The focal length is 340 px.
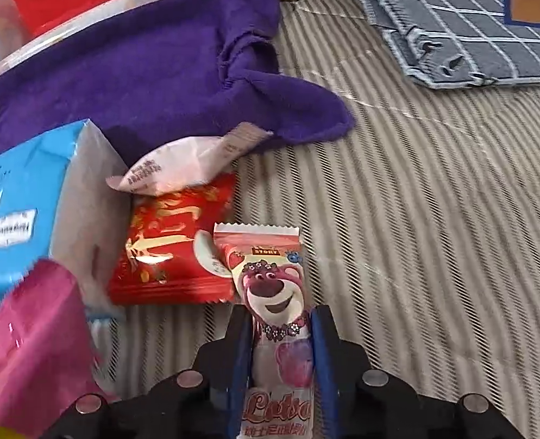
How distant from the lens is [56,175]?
0.382 feet

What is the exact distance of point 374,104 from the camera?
0.631 ft

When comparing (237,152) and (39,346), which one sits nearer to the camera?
(39,346)

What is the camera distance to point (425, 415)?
6.1 cm

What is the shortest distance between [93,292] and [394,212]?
0.451ft

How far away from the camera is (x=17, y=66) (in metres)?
0.275

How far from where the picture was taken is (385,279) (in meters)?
0.134

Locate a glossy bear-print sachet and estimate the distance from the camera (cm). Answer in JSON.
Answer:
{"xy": [281, 375], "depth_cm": 9.9}

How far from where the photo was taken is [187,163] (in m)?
0.139

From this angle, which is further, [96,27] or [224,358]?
[96,27]

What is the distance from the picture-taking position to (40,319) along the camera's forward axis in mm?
79

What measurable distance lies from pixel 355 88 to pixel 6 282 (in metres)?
0.218

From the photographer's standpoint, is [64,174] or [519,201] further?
[519,201]

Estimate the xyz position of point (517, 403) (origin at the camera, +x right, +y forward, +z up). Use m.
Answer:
(0.101, 0.093, -0.075)

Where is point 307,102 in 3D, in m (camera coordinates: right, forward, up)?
(0.020, 0.173, 0.063)

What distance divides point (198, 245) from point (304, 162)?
77 mm

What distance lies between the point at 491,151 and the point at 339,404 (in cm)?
16.8

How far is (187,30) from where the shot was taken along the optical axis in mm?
270
